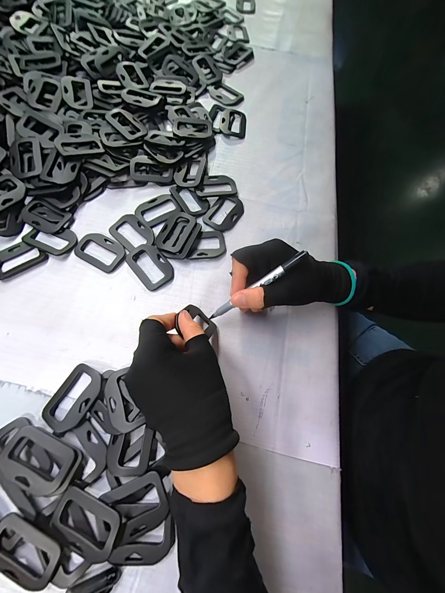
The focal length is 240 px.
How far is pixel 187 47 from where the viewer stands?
0.443m

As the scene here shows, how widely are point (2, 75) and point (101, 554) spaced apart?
0.622 meters

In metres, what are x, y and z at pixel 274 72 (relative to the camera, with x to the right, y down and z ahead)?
(0.104, -0.443, 0.472)

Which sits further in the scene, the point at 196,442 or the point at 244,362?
the point at 244,362

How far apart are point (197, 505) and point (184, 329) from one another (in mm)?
124

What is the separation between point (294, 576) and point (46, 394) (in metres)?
0.285

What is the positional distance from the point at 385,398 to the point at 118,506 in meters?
0.330

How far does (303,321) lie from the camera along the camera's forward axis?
0.285 m

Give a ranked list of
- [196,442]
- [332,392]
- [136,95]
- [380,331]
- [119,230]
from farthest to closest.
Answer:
[380,331] → [136,95] → [119,230] → [332,392] → [196,442]

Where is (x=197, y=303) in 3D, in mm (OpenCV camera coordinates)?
(-30, 8, 291)

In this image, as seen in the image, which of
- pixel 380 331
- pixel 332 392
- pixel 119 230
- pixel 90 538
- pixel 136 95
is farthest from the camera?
pixel 380 331

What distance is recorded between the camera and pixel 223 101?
417 mm

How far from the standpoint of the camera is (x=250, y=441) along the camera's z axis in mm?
240

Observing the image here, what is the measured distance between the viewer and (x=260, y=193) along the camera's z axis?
353 millimetres

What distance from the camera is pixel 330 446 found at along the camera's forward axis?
9.60 inches

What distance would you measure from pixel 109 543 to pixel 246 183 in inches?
16.86

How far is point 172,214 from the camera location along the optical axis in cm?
33.0

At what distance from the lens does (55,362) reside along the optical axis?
261 millimetres

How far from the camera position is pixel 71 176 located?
1.055 ft

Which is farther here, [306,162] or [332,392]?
[306,162]

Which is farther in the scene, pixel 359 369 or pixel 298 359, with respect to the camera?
pixel 359 369

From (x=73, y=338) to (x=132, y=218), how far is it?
167 millimetres

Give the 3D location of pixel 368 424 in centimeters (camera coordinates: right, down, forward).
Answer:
(18.9, 16.6, 31.0)
